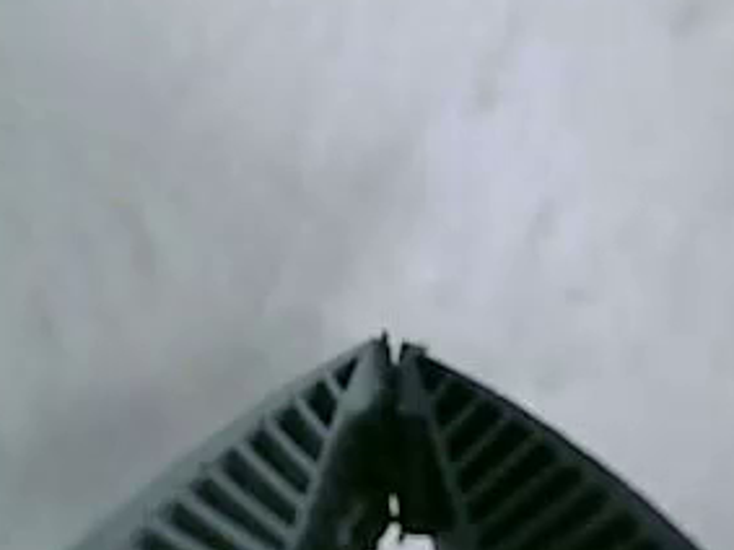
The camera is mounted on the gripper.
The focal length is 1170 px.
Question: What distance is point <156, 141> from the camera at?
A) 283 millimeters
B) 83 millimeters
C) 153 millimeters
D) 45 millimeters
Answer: C

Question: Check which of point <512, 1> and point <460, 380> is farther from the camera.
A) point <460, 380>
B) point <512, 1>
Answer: B

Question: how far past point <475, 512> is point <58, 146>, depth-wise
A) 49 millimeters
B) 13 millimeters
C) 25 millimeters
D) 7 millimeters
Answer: A

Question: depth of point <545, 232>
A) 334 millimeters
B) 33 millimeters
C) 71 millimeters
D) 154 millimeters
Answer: D

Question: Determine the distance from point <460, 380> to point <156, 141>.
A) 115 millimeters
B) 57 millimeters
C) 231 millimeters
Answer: B

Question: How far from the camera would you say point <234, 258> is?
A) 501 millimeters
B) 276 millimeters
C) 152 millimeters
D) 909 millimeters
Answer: C

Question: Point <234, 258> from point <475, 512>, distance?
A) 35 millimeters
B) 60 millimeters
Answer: B

